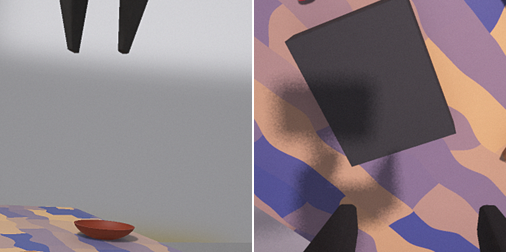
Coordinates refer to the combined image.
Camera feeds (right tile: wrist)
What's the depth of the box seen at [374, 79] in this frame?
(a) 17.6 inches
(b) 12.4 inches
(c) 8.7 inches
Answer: b
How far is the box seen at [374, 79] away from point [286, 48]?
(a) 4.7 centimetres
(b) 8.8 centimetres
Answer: b
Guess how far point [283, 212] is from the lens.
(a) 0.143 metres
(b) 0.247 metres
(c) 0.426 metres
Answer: c
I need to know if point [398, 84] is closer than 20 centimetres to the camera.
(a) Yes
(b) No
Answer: b
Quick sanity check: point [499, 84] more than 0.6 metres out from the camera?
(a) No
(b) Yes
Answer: a
